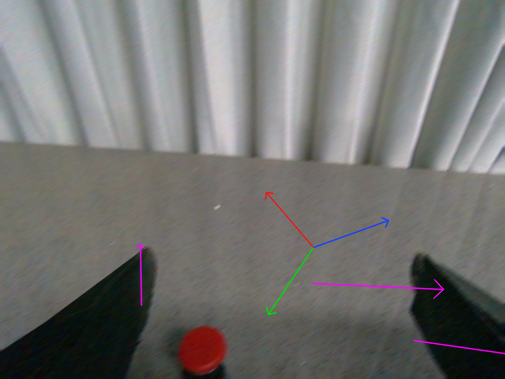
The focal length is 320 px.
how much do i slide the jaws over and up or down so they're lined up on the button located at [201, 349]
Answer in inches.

1.9 inches to the left; 6.3 inches down

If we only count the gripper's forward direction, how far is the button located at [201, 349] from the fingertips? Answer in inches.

around 3.0 inches

